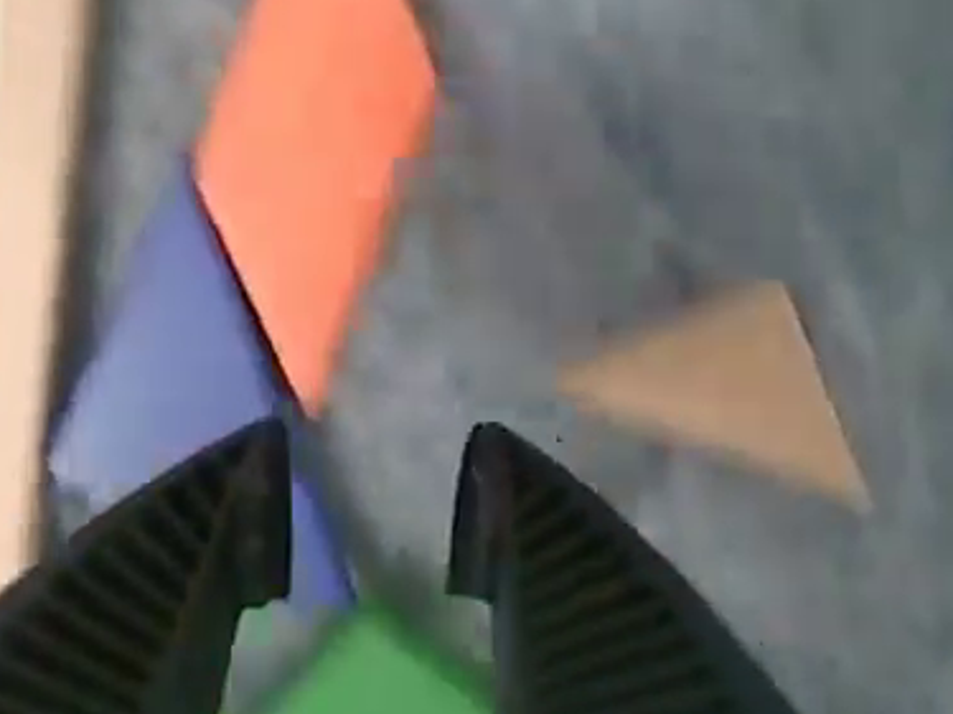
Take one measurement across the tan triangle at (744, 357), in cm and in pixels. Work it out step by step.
Physical span ≈ 2.5 cm
Edges: (712, 447), (772, 283)
Span in pixels = √((772 - 712)² + (447 - 283)²) = 175 px
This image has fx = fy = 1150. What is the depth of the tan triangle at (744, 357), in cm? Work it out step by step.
Depth = focal length · physical span / span in pixels = 1150 · 2.5 / 175 = 16.4 cm
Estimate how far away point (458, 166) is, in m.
0.161
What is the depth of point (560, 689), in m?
0.089
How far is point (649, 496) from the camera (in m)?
0.173
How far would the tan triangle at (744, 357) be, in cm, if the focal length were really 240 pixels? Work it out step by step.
Depth = focal length · physical span / span in pixels = 240 · 2.5 / 175 = 3.4 cm
